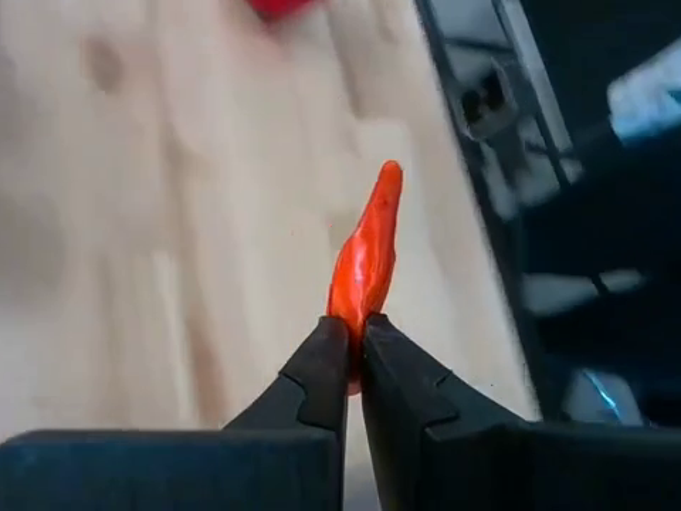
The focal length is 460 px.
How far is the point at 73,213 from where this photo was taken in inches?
8.40

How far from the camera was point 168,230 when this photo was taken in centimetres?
23.4

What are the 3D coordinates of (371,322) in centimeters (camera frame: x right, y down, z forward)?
(0.6, 1.5, 10.0)

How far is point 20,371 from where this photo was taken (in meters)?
0.184

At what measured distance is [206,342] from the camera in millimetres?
226

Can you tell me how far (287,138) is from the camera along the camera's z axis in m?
0.288

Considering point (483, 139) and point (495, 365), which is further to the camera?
point (483, 139)

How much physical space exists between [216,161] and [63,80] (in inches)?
3.45

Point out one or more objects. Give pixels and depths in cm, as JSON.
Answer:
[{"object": "thin orange-red pepper", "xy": [369, 256], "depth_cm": 11.0}]

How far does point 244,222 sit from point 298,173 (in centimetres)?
5.0

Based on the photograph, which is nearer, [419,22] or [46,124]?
[46,124]

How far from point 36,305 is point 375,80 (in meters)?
0.266

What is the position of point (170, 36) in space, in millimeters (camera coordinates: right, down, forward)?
(-102, -132, 269)

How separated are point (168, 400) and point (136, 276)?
62 mm

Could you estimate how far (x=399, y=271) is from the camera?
0.299 m

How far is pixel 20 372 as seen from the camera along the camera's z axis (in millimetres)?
184

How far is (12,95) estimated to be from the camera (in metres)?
0.216

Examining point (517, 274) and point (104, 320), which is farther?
point (517, 274)
